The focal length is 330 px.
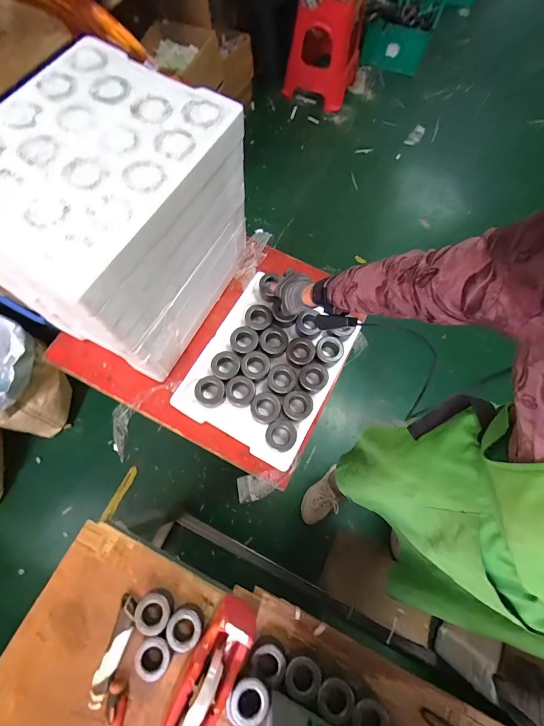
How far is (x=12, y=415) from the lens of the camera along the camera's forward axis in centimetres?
111.9

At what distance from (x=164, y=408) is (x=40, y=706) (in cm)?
52.1

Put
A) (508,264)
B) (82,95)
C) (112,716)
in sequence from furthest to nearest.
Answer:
(112,716), (82,95), (508,264)

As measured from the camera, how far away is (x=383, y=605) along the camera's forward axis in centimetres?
113.5

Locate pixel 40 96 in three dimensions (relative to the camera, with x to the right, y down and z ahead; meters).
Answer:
(-0.325, -0.375, 0.463)

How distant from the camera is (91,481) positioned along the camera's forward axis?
4.186 ft

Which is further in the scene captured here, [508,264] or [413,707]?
[413,707]

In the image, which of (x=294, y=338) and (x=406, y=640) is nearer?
(x=294, y=338)

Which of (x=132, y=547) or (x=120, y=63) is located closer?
(x=120, y=63)

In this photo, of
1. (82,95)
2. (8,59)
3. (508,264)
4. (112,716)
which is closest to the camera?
(508,264)

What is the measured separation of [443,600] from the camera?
60.4cm

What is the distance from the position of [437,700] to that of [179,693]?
0.447 meters

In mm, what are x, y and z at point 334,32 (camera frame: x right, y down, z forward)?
(321, -1703, 1699)

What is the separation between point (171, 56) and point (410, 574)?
6.816 feet

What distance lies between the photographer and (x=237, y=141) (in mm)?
515

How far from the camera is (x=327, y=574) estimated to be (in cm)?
117.2

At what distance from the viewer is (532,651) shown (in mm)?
454

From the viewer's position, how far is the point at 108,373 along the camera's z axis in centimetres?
71.2

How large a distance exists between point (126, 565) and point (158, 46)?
6.407 ft

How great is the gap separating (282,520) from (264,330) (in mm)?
856

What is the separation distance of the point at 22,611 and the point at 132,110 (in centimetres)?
152.0

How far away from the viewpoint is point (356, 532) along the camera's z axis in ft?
4.142

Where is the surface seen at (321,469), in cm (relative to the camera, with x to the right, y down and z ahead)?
(19.9, 42.9, 132.2)
